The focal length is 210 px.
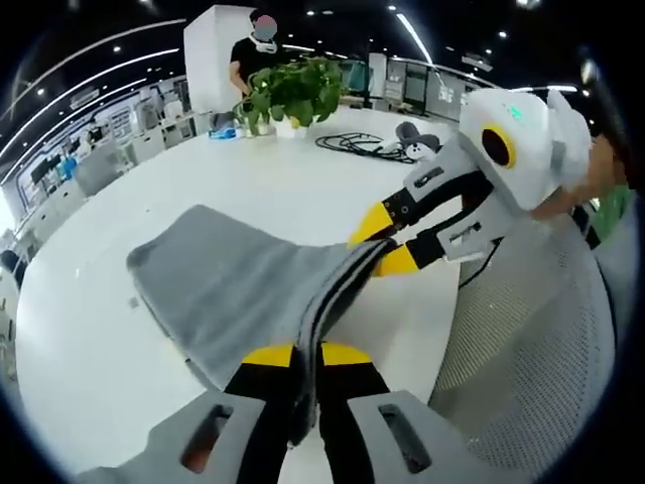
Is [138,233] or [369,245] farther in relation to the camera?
[138,233]

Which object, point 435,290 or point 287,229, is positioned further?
point 287,229

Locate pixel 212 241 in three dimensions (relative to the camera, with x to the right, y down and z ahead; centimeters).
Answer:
(-14.6, -0.6, 28.0)

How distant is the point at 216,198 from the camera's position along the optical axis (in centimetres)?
39.4

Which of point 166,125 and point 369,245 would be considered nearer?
point 369,245

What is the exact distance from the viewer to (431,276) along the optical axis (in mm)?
249

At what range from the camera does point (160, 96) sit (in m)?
3.323

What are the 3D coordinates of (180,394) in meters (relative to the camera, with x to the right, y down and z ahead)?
(-0.132, 0.147, 0.140)

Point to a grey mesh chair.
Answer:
[535, 343]

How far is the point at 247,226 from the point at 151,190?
1.384 feet

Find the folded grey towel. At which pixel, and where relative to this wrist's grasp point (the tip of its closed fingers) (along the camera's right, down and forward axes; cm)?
(232, 292), offset (-9.1, 0.3, 10.2)

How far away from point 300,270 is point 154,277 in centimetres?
20.2

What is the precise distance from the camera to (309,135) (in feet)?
2.336

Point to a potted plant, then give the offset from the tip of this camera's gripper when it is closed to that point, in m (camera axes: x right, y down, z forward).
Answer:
[292,91], offset (-0.064, -0.516, 0.395)

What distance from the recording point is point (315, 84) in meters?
0.511

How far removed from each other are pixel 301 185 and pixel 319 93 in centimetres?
35.9

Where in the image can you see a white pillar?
(210, 55)

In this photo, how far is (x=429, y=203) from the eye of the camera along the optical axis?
5.72 inches

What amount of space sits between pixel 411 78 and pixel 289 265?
21.989 feet

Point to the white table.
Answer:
(90, 373)

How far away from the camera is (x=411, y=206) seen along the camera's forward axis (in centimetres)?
14.6

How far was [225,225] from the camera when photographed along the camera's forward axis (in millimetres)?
299
